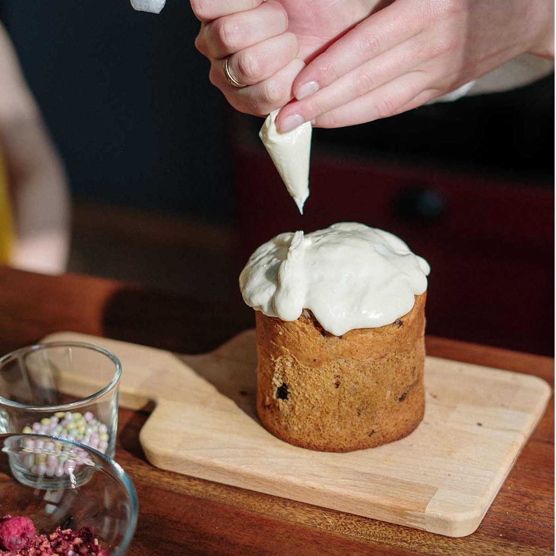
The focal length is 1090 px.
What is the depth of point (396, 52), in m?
0.679
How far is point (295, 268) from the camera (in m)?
0.642
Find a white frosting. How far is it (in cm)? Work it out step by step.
Position in the image: (334, 277)
Edges: (239, 277), (426, 275)
Span in the image = sqrt((426 - 239)**2 + (277 - 275)**2) = 187 px
Actual span ~ 11.1 cm
Depth = focal length * actual span / span in the image = 1090 * 11.1 / 187 = 64.7 cm
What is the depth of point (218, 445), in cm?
66.8
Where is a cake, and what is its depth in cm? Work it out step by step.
Position in the image: (338, 336)
Edges: (331, 225), (346, 451)
Span in the image = sqrt((346 - 331)**2 + (451 - 225)**2) = 226 px
Actual span ~ 13.7 cm
Depth = focal length * actual span / span in the image = 1090 * 13.7 / 226 = 66.1 cm
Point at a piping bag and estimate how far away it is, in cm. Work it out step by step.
Position in the image: (289, 155)
Edges: (275, 111), (302, 213)
Span in the image = sqrt((302 - 275)**2 + (213 - 111)**2) = 106 px
Actual span ~ 6.4 cm
Depth = focal length * actual span / span in the image = 1090 * 6.4 / 106 = 65.8 cm
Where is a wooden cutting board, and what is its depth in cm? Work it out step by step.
Position in the image: (341, 482)
Edges: (49, 338), (512, 462)
Span in the image = sqrt((512 - 49)**2 + (462 - 338)**2) = 479 px
Actual span ~ 29.5 cm
Depth = focal length * actual span / span in the image = 1090 * 29.5 / 479 = 67.1 cm
